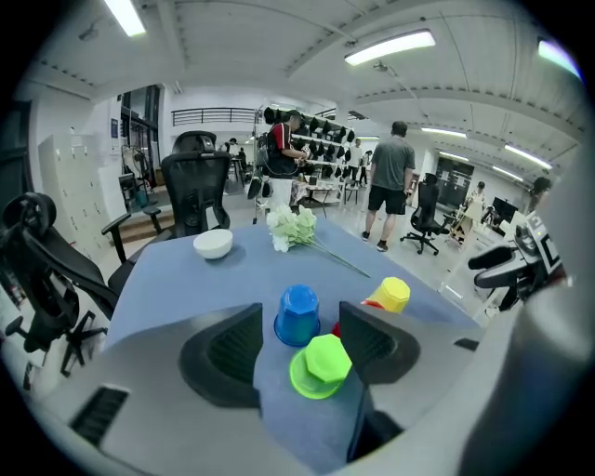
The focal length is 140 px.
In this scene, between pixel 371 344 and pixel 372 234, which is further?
pixel 372 234

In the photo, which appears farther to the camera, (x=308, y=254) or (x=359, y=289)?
(x=308, y=254)

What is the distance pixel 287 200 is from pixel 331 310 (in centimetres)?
175.5

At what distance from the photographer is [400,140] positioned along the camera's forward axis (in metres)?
1.220

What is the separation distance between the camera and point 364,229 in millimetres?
2330

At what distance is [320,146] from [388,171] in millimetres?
1513

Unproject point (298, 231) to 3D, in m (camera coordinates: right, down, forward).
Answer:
(-0.007, -0.017, 0.385)

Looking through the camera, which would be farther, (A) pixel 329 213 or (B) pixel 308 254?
(A) pixel 329 213

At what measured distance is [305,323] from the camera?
0.518 feet

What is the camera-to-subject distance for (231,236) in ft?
1.122

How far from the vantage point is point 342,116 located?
279.7 centimetres

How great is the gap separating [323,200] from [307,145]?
1096mm

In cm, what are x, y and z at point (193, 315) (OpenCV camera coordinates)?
(-18.8, 13.8, 19.1)

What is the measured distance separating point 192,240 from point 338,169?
310.7cm

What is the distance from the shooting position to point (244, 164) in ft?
13.191

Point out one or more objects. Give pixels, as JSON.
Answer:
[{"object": "green cup", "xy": [321, 365]}]

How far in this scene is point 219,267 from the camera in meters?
0.302

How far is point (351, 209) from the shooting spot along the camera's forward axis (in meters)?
3.247
